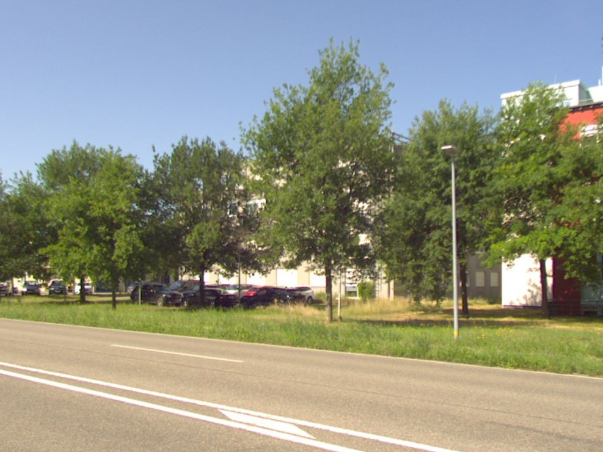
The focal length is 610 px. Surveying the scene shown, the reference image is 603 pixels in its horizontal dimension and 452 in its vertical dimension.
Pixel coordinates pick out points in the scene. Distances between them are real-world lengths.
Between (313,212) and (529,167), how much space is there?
16.2 meters

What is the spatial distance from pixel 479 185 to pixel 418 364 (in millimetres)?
24538

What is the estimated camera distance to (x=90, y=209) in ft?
108

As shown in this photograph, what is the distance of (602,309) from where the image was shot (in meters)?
38.3

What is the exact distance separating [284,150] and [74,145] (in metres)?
28.7

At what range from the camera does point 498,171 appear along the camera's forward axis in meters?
32.0

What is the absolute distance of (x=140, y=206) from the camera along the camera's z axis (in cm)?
3375

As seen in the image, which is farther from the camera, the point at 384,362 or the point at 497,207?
the point at 497,207

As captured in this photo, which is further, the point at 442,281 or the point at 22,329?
the point at 442,281

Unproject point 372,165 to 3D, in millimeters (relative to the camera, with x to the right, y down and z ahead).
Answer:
(2499, -2073, 21919)

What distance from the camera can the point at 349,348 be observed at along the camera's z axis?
44.1 feet

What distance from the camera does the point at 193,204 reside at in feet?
118

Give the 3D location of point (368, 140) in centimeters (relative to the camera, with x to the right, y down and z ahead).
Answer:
(232, -293, 2171)

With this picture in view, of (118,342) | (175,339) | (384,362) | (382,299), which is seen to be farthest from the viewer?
(382,299)

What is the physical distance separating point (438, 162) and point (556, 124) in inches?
248

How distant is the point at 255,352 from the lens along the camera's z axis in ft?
42.9

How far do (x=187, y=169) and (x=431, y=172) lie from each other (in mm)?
14647

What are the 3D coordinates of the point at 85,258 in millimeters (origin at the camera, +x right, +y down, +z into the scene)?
(-11492, 1689, 31972)

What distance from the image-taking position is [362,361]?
11980 millimetres

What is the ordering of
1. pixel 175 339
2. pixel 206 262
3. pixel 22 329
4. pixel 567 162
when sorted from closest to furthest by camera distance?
pixel 175 339
pixel 22 329
pixel 567 162
pixel 206 262

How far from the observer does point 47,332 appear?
17528mm

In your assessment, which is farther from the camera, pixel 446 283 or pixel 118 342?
pixel 446 283

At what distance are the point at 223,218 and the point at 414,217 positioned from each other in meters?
11.2
